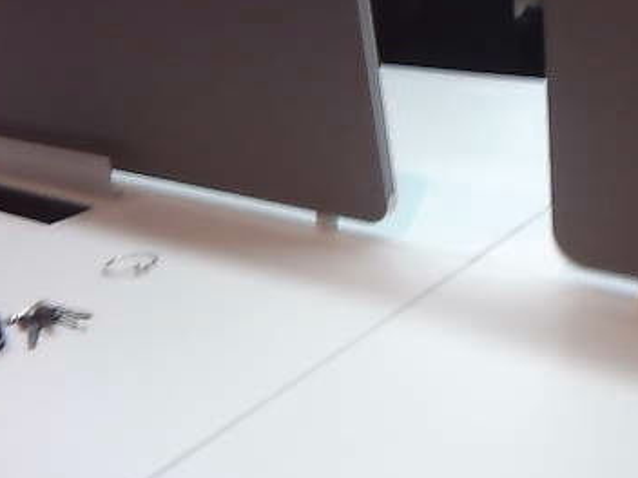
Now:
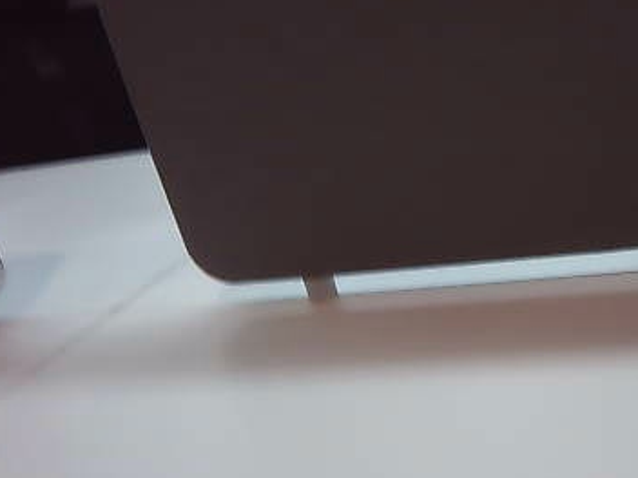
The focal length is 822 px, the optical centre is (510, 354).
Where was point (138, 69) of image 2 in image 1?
[562, 79]
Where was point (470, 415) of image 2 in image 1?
out of view
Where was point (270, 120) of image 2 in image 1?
out of view
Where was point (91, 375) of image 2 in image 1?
[457, 323]
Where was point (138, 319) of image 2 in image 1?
[492, 274]
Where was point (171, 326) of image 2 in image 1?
[520, 291]
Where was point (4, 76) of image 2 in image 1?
out of view
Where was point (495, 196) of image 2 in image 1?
out of view
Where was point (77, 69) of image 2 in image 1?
out of view
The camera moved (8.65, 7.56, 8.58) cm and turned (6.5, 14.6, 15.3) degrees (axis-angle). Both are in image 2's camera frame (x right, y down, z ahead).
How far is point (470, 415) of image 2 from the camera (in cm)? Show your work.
In image 1: out of view, so can't triangulate
Depth ~ 46.9 cm
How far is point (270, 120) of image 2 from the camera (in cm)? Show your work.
In image 1: out of view, so can't triangulate
Depth ~ 59.1 cm
